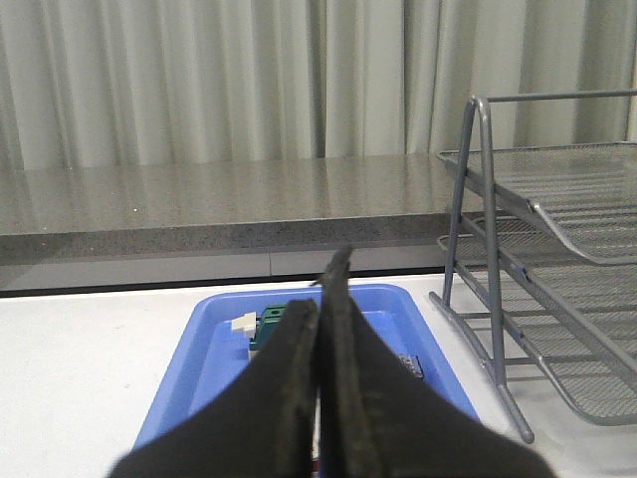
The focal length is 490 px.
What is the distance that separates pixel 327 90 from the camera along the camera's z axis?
123.4cm

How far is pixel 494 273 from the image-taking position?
1.422 ft

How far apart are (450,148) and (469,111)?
0.85 m

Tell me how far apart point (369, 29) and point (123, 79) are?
2.026ft

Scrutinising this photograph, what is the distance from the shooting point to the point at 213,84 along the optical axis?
48.17 inches

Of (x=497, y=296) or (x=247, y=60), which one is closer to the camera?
(x=497, y=296)

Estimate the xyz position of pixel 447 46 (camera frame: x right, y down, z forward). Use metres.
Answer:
(0.314, -0.418, 1.204)

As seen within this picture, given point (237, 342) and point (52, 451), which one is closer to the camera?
point (52, 451)

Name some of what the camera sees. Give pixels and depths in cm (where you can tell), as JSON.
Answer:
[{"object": "blue tray", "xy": [215, 358], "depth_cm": 52.8}, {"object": "green block", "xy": [266, 327]}]

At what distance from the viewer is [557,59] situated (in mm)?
1250

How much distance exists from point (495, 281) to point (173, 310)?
0.42 m

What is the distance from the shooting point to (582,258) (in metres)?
0.34

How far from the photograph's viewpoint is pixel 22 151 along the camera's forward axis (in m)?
1.23

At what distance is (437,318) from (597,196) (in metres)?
0.23

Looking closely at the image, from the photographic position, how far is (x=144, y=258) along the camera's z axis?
2.364ft

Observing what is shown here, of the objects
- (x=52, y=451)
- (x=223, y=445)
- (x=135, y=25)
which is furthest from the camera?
(x=135, y=25)

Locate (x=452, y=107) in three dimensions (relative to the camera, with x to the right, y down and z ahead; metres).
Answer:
(0.344, -0.284, 1.268)

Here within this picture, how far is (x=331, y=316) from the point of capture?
10.3 centimetres
